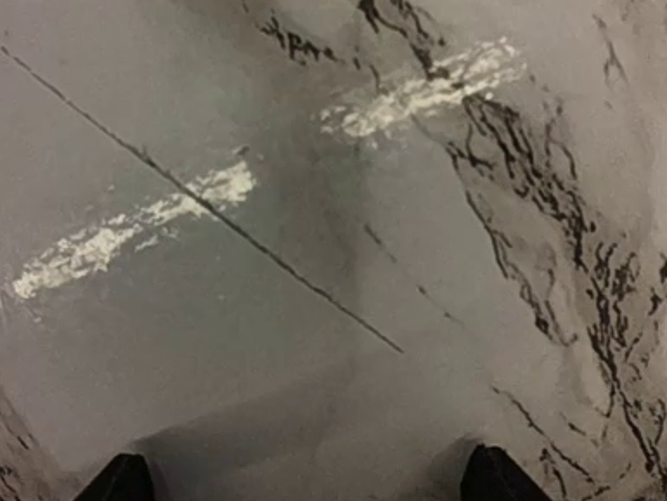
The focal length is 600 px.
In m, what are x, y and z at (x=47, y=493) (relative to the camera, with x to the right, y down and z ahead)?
(-0.053, 0.047, 0.098)

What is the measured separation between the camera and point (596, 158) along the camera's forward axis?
0.096m

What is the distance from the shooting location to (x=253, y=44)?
9.1 centimetres

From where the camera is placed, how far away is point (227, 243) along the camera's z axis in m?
0.095

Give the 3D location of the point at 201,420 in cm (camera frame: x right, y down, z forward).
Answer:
(-2.2, 2.9, 9.8)

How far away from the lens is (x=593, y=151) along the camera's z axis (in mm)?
96

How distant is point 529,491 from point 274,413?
4.3 centimetres

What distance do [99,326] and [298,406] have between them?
1.42 inches

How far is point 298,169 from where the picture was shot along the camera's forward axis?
9.4 centimetres

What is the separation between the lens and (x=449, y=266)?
97 millimetres

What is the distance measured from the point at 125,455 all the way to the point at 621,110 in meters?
0.103

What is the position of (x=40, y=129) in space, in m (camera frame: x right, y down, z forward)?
(-0.049, -0.020, 0.091)

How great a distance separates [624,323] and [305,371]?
58 millimetres

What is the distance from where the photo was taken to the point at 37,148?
0.300 feet

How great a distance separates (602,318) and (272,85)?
0.070 m

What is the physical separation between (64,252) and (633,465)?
113mm

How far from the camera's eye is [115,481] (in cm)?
8.4

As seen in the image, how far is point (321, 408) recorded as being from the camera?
0.099 m
